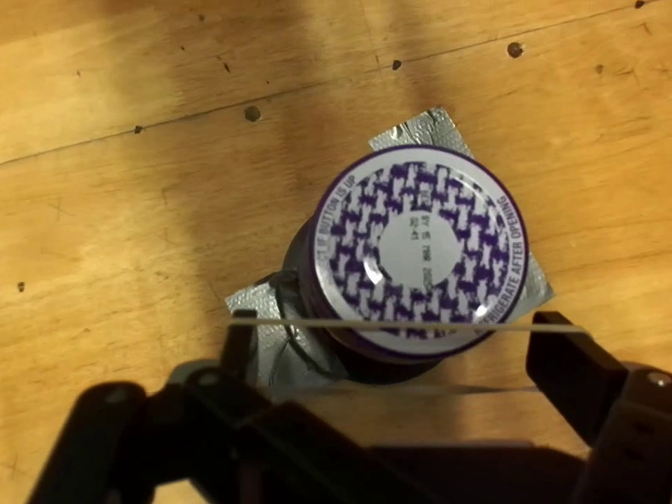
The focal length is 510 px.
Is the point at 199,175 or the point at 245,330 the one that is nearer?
the point at 245,330

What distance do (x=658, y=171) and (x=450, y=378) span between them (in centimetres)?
16.2

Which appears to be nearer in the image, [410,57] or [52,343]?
[52,343]

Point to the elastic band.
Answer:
(381,324)

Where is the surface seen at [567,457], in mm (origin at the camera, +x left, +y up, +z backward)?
(-42, -38, -98)

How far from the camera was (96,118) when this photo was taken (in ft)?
0.97

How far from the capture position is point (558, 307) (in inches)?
11.24

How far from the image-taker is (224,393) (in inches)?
4.26

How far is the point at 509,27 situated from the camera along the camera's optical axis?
0.31 metres

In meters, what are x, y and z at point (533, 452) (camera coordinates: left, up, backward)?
(-0.036, -0.037, -0.098)

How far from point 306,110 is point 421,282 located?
7.02 inches

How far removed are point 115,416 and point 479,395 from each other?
0.22 metres

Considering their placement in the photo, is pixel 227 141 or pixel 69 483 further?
pixel 227 141

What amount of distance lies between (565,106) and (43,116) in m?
0.30

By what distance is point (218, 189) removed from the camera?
29.1 centimetres

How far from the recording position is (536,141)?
11.72 inches

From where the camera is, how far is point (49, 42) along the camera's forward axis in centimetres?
30.1

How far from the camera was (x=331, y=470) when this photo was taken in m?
0.08
